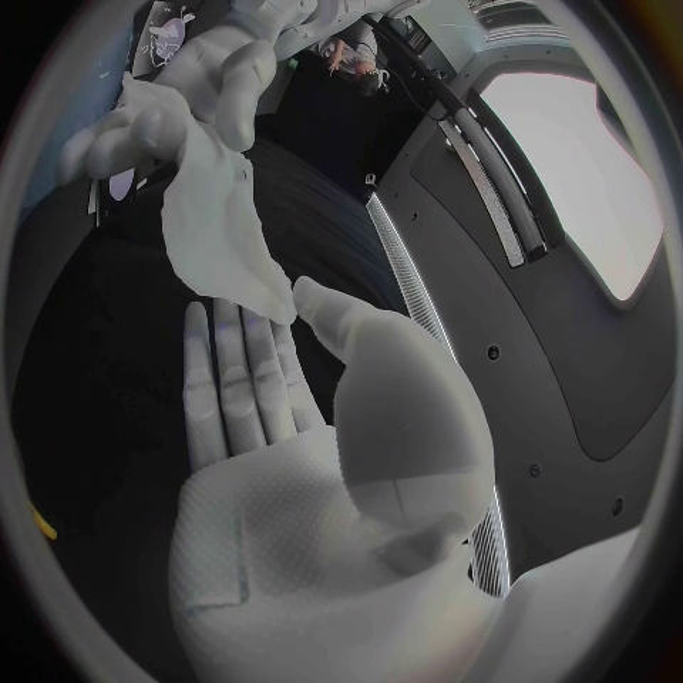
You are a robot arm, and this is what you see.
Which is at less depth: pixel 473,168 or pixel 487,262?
Pixel 473,168, by the look of it.
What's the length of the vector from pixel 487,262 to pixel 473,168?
Estimated: 120.6 centimetres.
